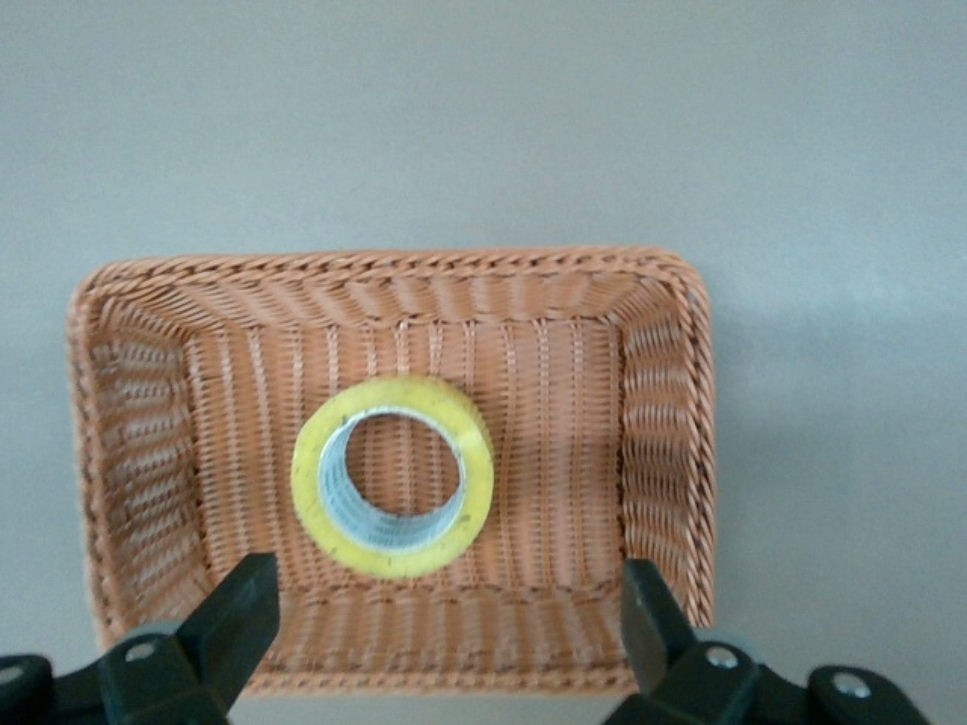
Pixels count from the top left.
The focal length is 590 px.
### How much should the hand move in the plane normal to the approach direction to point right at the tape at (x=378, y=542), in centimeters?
5.3 centimeters left and 5.2 centimeters down.

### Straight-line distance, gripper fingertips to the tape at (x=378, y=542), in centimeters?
About 18.1 centimeters.

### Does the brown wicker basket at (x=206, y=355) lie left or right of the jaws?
Left.

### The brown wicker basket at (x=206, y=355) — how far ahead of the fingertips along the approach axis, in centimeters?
About 20.9 centimeters.

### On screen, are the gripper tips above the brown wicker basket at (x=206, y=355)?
No.

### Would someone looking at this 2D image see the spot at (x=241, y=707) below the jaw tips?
Yes.

